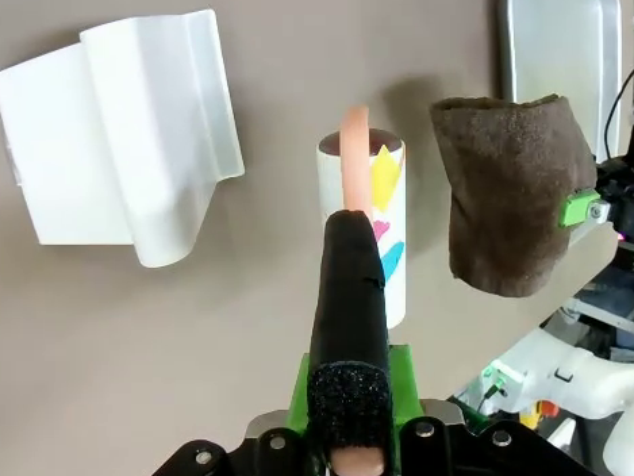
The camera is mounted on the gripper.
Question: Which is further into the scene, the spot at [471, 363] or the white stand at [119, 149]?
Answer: That's the spot at [471, 363].

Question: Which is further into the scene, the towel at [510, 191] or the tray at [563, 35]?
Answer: That's the tray.

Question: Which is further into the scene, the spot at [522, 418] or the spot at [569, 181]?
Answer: That's the spot at [522, 418].

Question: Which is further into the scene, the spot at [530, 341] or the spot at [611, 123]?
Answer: That's the spot at [530, 341].

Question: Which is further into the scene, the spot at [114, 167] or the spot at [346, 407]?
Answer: That's the spot at [114, 167].

